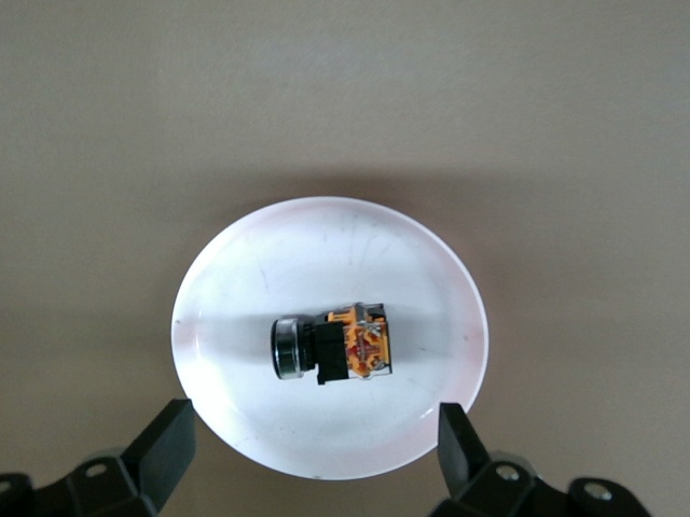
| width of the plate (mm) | 184 |
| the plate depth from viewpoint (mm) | 245 |
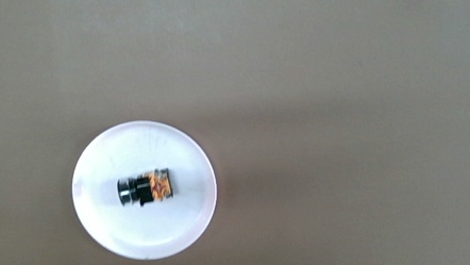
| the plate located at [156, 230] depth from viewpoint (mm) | 555 |
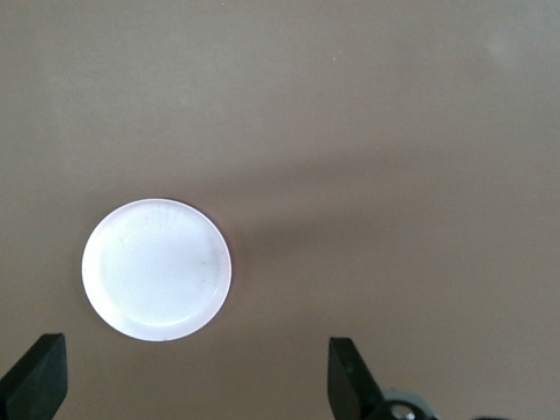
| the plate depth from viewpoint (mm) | 570 |
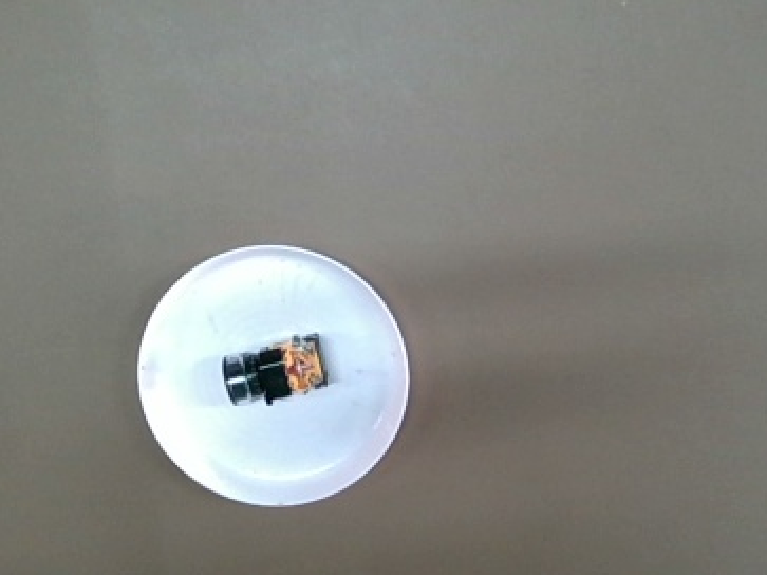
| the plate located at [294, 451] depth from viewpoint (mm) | 585 |
